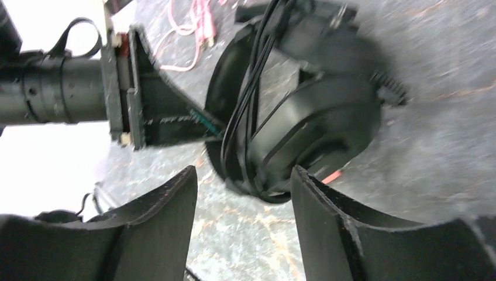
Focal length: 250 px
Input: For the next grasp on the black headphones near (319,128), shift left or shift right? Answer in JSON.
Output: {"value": "right"}
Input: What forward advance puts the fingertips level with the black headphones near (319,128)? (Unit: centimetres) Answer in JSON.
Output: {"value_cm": 0.5}
